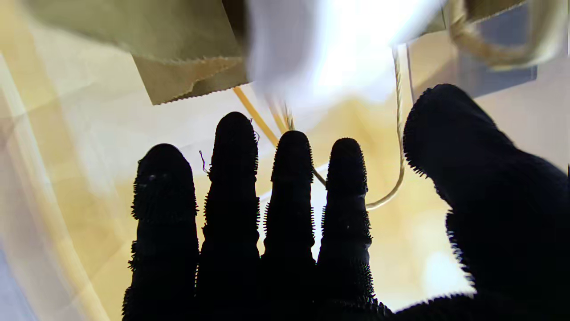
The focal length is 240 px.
**Question:** Estimate the distance from the camera to the spot at column 89, row 190. [millimeters]
**Answer:** 314

**Question:** How far off is the spot at column 268, row 142 from whoever took this picture in millimeters?
**Answer:** 412

**Question:** Camera-wise, the spot at column 127, row 185 or the spot at column 456, row 276, which is closer?
**Answer:** spot at column 127, row 185

